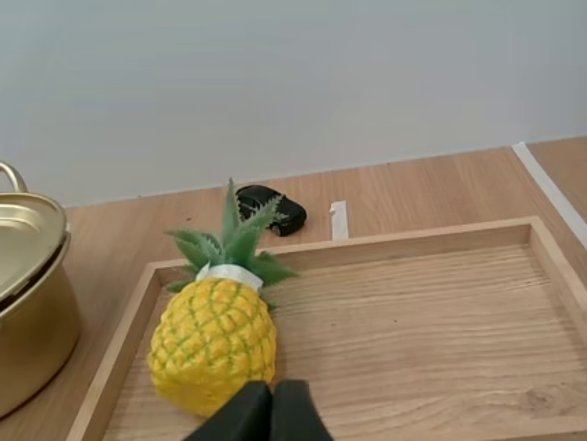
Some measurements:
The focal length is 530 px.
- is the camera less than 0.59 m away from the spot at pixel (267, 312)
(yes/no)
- Yes.
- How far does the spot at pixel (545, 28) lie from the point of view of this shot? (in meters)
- About 0.415 m.
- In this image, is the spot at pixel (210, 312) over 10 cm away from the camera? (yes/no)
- Yes.
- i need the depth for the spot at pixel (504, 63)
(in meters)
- About 0.432 m.
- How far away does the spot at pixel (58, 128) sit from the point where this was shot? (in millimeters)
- About 482 mm.
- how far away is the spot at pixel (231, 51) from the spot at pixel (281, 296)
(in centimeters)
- About 21.5 cm.
